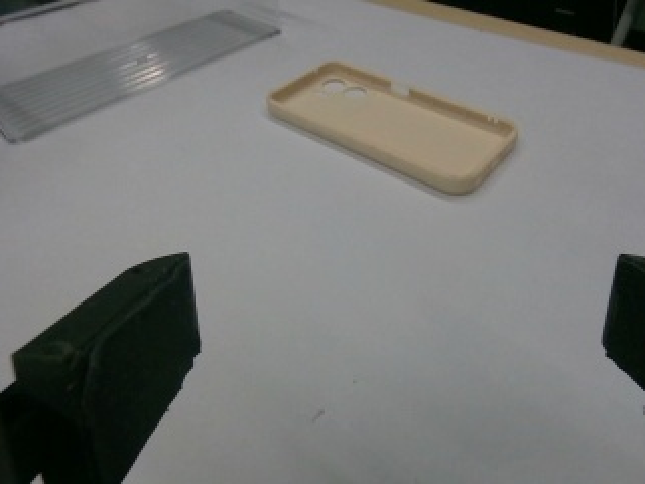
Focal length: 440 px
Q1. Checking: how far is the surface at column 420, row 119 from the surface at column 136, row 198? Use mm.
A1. 192

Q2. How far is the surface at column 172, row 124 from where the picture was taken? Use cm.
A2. 32.1

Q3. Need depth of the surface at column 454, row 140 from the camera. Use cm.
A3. 28.5

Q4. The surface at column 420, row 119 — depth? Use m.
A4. 0.306

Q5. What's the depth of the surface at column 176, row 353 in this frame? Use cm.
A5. 7.6

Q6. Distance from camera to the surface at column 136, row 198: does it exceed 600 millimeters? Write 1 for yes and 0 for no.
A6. 0

